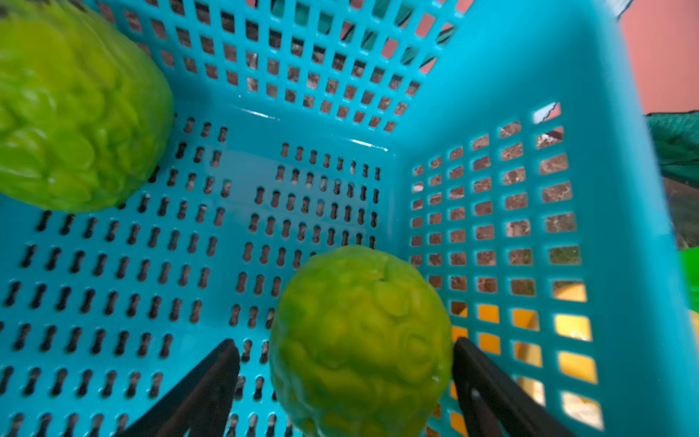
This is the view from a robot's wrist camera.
(1) Which of the point at 377,417 or the blue basket near 491,94 is the shorter distance from the camera?
Solution: The point at 377,417
(2) Where in the image do you see a bare custard apple, and how far from the camera (in cm)?
Solution: 359,302, 8 centimeters
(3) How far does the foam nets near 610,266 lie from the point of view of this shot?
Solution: No foam nets in view
(4) Tell me the distance from the camera to the point at 100,238.
Solution: 12 centimeters
